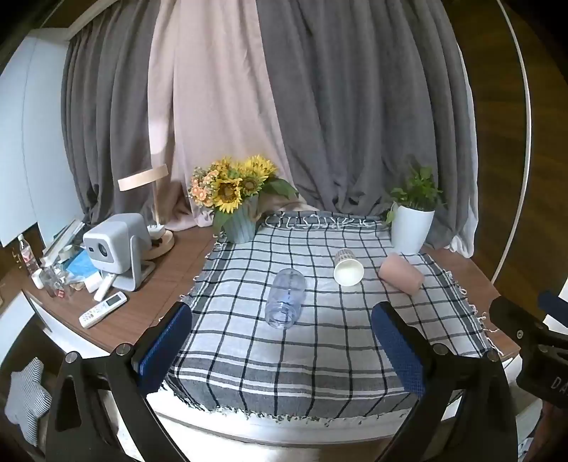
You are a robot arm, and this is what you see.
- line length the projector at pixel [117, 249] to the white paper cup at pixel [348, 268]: 55.8 cm
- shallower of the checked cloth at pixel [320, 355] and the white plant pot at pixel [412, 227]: the checked cloth
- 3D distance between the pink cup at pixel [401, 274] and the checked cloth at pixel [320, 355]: 26.7 cm
